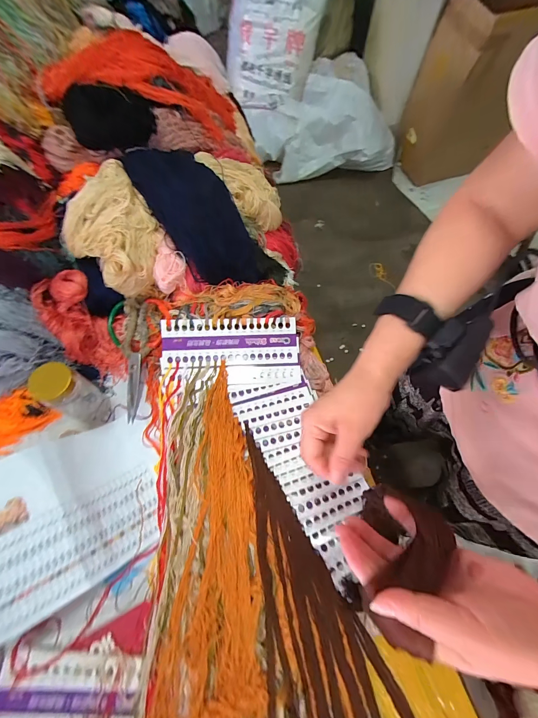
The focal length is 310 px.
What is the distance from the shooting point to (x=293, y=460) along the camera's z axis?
502 millimetres

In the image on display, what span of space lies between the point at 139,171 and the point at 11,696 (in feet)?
2.353

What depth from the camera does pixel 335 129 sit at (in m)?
1.387

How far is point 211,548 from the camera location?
445 millimetres

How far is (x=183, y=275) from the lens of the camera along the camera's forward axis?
1.744 ft

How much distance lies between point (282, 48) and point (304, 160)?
39.4 centimetres

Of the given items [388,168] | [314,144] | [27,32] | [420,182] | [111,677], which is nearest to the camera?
[111,677]

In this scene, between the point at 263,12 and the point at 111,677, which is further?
the point at 263,12

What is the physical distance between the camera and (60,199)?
55.5 centimetres

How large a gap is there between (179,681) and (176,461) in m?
0.267

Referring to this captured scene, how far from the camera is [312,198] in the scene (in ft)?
4.912

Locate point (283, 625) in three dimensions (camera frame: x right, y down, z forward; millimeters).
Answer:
(20, 363, 424)

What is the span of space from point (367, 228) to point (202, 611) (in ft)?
5.202

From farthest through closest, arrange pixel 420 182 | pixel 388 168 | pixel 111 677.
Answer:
1. pixel 420 182
2. pixel 388 168
3. pixel 111 677

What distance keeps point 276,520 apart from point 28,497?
0.345 metres

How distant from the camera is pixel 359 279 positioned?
140.7 cm

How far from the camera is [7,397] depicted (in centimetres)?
50.8

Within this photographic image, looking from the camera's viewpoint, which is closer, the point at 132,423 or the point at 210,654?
the point at 210,654

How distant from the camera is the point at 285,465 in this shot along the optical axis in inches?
19.64

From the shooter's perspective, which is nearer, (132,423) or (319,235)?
(132,423)

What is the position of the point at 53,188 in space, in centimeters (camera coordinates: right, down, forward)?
(-38.9, -30.7, 56.0)

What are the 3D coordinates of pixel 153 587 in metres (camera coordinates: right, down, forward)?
(-0.165, 0.327, 0.445)

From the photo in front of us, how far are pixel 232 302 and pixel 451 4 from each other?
66.49 inches
